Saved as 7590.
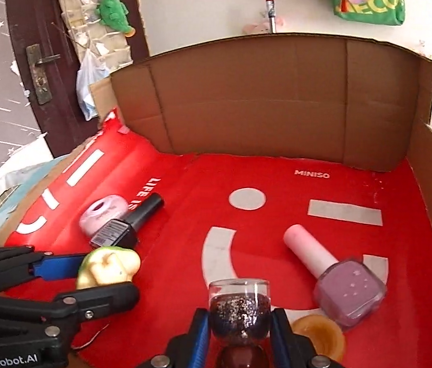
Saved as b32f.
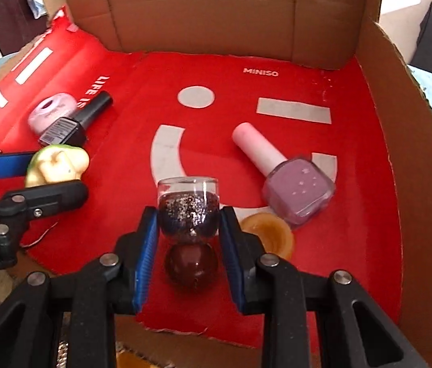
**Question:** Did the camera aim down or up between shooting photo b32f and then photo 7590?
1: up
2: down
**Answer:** 1

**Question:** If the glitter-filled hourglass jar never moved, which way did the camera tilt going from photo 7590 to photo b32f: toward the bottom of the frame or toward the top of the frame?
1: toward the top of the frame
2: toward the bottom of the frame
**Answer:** 2

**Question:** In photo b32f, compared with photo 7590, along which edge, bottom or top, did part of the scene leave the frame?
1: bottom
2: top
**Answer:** 2

